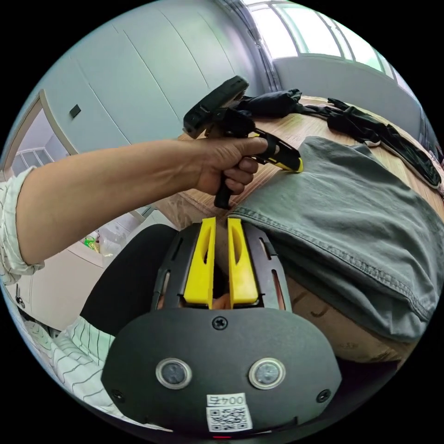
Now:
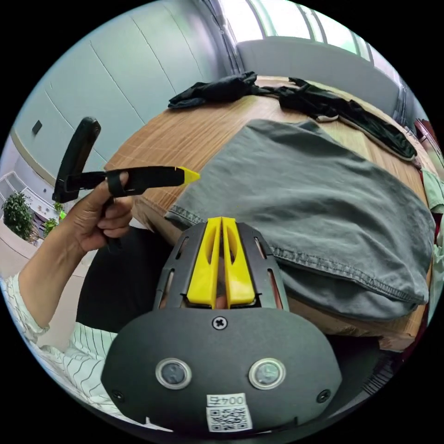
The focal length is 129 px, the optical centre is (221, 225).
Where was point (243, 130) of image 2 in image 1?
[302, 147]
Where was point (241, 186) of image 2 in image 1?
[313, 201]
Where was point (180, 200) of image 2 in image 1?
[248, 203]
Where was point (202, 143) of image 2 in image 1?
hidden
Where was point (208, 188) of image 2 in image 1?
[280, 198]
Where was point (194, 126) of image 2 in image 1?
hidden
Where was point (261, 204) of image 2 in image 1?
[336, 223]
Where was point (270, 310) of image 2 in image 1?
on the gripper
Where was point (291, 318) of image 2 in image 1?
on the gripper
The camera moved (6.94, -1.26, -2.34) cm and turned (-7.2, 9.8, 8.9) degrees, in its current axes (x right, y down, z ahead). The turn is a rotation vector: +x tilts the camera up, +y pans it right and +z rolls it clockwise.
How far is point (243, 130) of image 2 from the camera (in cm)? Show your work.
Match in image 1: (302, 147)
Lens distortion: too large to triangulate
Depth ≈ 25.8 cm
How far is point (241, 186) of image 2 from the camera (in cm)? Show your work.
Match in image 1: (313, 201)
Lens distortion: too large to triangulate
Depth ≈ 20.2 cm
